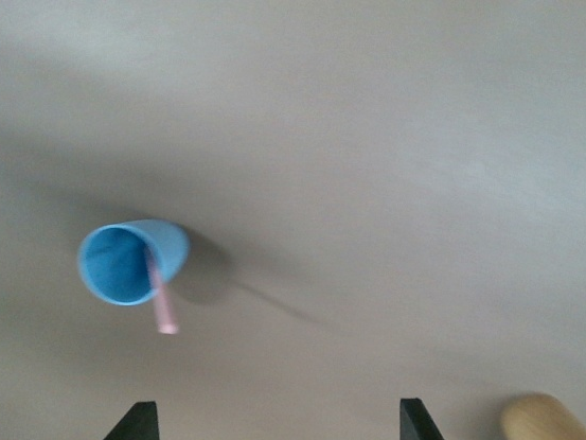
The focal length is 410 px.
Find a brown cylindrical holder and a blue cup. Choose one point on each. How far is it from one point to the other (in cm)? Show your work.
Brown cylindrical holder: pixel (547, 437), depth ≈ 42.4 cm
Blue cup: pixel (111, 257), depth ≈ 41.5 cm
Offset in the image plane ≈ 48.7 cm
Depth offset = 42.4 − 41.5 = 0.9 cm
Distance = √(offset in the image plane² + depth offset²) = √(48.7² + 0.9²) = 48.7 cm
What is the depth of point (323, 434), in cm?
51.8
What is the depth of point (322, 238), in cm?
45.6
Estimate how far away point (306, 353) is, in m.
0.492
